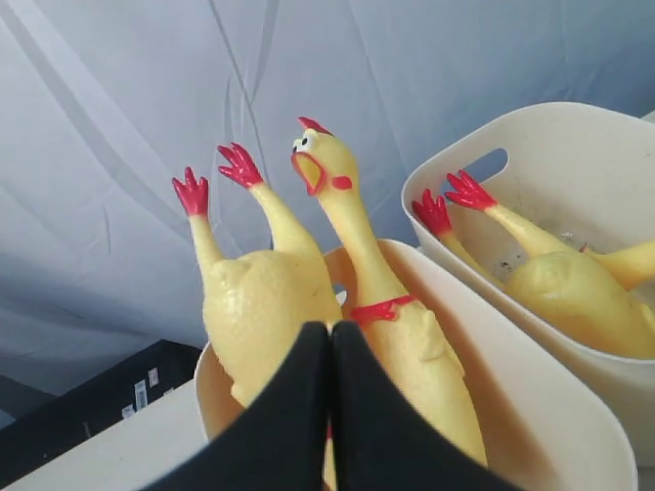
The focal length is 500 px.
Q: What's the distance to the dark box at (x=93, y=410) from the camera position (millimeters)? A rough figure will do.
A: 842
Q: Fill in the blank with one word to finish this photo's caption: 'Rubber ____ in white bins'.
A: Chickens
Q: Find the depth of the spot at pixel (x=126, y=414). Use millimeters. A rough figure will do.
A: 816
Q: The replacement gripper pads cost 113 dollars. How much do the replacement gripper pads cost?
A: The replacement gripper pads cost 113 dollars.
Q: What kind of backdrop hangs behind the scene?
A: A pale bluish-grey sheet
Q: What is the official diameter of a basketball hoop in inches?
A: A basketball hoop is 18 inches in diameter.
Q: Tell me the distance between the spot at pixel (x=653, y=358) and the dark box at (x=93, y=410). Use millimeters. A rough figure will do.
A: 820
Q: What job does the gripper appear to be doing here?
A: Picking or sorting rubber toys
